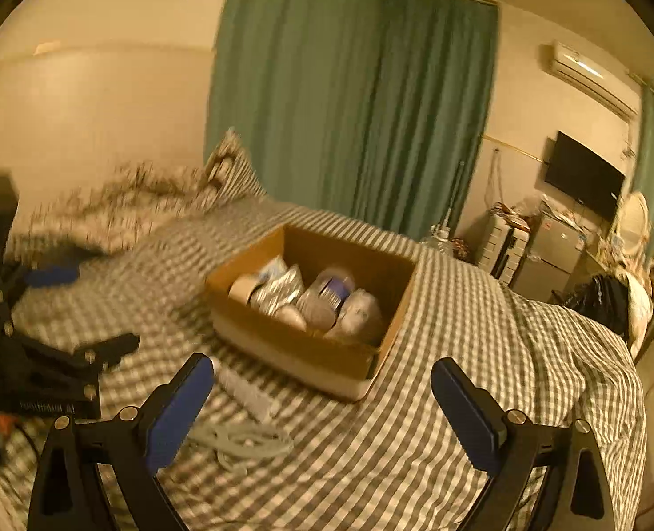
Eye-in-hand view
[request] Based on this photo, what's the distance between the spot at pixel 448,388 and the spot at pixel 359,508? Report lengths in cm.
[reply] 19.3 centimetres
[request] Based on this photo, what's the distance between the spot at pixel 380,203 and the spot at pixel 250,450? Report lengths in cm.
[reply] 227.9 centimetres
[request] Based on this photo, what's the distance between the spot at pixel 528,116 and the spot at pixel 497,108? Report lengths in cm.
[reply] 25.8 centimetres
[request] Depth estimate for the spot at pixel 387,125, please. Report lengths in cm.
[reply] 200.3 centimetres
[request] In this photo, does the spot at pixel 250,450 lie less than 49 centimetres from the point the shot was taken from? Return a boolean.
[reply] True
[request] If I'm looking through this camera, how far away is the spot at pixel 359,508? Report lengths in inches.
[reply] 6.8 inches
